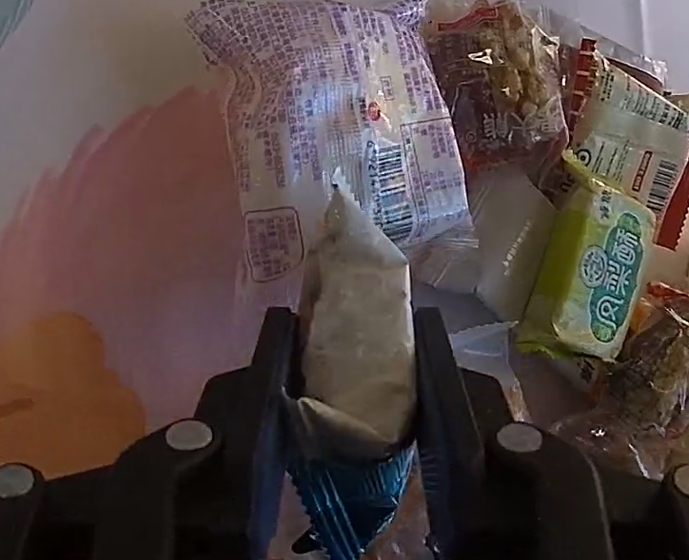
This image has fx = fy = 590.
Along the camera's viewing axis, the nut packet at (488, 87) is 0.178 m out.
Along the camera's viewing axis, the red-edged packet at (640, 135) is 0.201 m out.
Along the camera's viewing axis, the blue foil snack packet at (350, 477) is 0.105 m out.
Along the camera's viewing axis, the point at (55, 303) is 0.153 m out.
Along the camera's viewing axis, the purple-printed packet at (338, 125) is 0.141 m out.
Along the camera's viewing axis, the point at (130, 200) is 0.160 m out.
